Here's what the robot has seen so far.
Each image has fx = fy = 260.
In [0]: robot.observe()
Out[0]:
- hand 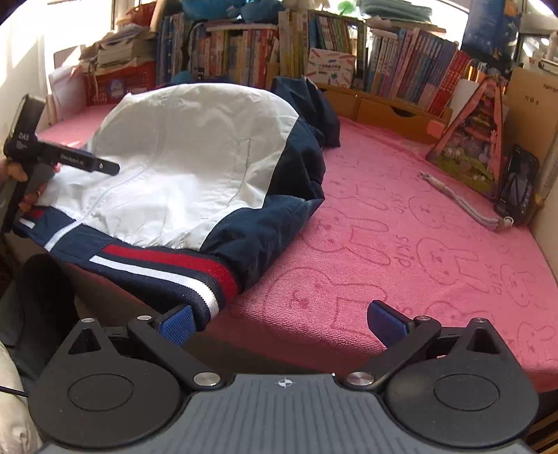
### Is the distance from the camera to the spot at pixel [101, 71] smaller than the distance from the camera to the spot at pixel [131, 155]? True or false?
false

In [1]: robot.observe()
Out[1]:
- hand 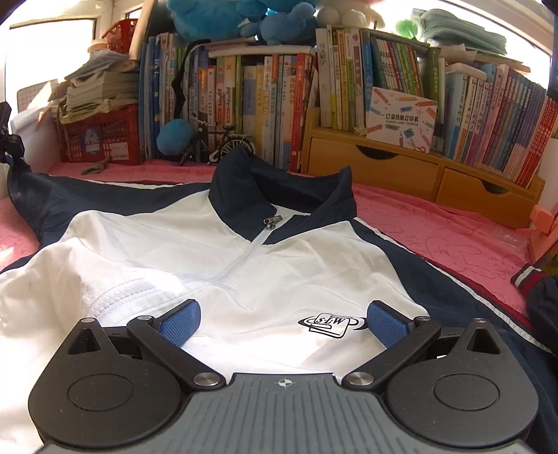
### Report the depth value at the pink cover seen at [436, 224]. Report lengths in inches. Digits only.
14.4

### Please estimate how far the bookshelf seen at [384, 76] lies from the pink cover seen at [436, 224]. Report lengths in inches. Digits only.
11.3

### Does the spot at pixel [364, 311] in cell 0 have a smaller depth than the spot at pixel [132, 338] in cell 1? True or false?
false

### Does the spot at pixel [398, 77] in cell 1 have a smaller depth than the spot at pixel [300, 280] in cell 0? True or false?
false

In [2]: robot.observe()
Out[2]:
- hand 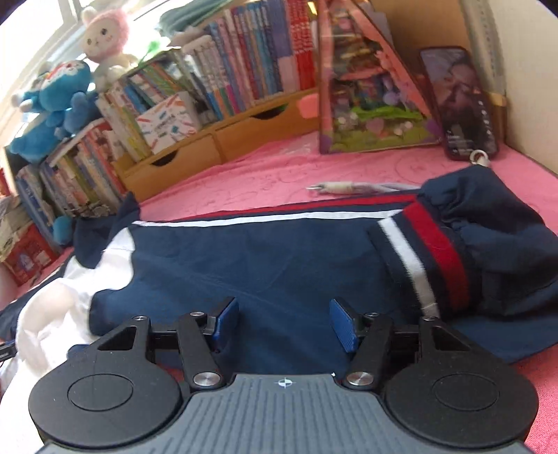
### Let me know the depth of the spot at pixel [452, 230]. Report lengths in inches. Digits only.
4.6

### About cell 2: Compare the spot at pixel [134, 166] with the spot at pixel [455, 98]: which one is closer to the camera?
spot at pixel [455, 98]

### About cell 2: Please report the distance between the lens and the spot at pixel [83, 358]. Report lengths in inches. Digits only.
2.1

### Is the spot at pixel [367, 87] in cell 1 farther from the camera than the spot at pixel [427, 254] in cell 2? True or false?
true

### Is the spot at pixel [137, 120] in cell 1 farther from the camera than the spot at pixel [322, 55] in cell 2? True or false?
true

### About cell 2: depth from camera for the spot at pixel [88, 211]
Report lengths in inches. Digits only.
21.9

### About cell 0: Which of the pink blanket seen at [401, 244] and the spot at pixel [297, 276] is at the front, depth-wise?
spot at pixel [297, 276]

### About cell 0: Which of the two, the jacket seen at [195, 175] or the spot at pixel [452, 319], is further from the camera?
jacket seen at [195, 175]

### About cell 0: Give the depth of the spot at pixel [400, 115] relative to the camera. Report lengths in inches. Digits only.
22.3

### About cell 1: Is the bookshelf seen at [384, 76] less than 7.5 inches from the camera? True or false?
false

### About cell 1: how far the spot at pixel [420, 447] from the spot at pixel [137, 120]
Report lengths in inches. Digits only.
24.9

